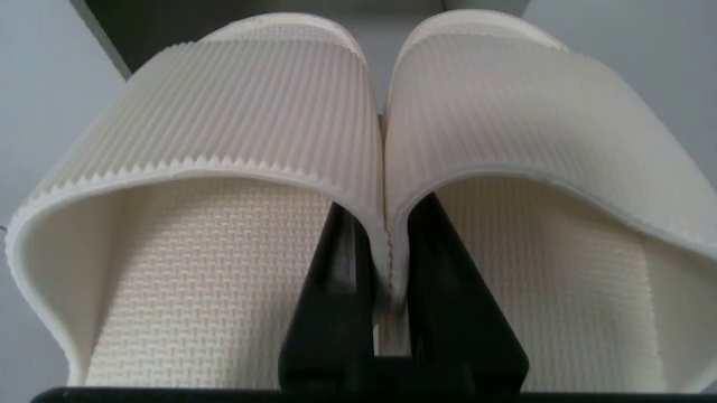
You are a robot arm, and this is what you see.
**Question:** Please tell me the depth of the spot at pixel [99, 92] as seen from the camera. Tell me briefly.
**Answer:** 269 mm or so.

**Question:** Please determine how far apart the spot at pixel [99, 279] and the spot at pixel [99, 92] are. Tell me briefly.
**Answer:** Somewhere around 214 mm.

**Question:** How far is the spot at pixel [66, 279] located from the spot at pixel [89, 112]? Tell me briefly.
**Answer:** Estimated: 237 mm.

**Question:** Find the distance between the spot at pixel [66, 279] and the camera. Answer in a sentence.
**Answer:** I'd say 109 mm.

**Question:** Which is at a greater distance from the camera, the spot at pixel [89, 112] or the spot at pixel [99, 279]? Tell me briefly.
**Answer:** The spot at pixel [89, 112], by depth.

